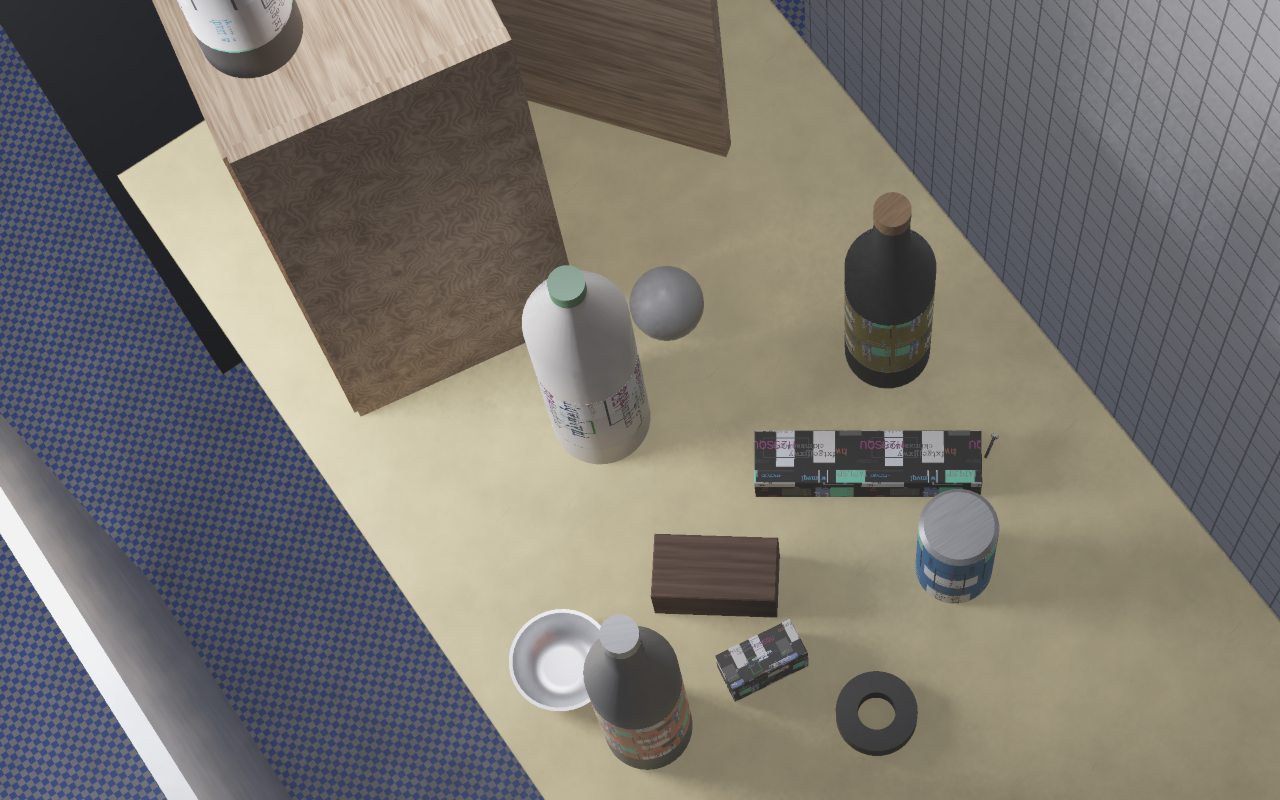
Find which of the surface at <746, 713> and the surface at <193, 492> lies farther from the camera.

The surface at <193, 492>

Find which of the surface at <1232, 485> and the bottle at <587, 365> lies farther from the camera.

The surface at <1232, 485>

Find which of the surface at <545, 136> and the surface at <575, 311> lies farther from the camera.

The surface at <545, 136>

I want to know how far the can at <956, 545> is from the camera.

2.14 metres

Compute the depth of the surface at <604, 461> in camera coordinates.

2.31 metres

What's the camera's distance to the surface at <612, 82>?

2.35 metres

